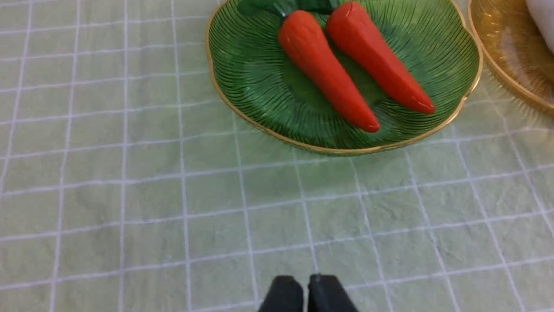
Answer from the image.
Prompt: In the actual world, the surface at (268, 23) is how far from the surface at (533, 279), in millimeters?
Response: 339 millimeters.

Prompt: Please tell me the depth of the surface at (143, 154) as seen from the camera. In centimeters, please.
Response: 45.7 centimeters.

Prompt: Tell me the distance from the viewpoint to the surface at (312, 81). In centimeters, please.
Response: 50.4 centimeters.

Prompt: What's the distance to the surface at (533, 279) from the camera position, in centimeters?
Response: 39.0 centimeters.

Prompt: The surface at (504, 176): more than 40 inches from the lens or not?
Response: No.

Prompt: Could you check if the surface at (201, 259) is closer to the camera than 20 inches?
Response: Yes.

